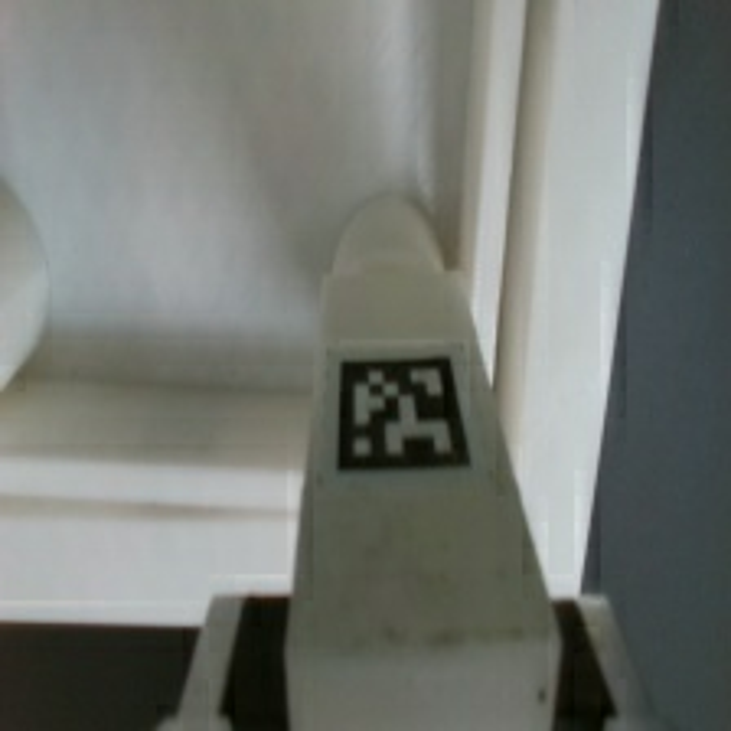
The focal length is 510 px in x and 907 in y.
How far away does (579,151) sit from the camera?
0.112 meters

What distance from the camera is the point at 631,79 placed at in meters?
0.109

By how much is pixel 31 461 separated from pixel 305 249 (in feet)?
0.256

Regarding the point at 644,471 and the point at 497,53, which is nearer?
the point at 497,53

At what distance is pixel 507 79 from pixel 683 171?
0.221ft

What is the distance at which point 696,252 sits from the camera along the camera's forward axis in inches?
5.88

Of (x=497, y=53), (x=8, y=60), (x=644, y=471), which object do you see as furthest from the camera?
(x=644, y=471)

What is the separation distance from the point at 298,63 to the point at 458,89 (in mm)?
42

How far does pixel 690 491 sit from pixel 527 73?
110 millimetres

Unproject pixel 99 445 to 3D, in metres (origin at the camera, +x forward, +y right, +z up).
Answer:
(0.139, -0.073, -0.013)

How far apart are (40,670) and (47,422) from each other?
7.0 cm

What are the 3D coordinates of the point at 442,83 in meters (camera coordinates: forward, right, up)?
(0.134, 0.019, 0.040)

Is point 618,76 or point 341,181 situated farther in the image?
point 341,181

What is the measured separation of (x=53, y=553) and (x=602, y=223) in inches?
5.78

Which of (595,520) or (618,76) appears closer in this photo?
(618,76)

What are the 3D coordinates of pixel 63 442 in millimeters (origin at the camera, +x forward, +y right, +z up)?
(139, -82, -12)

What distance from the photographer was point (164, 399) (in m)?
0.150

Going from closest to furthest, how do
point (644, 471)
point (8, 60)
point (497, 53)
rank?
point (497, 53) → point (8, 60) → point (644, 471)

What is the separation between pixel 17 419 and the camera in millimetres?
143

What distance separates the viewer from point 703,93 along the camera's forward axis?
0.454ft

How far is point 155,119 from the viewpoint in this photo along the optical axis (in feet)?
0.446

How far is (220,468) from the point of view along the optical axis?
5.35 inches

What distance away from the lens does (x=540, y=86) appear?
0.359 ft
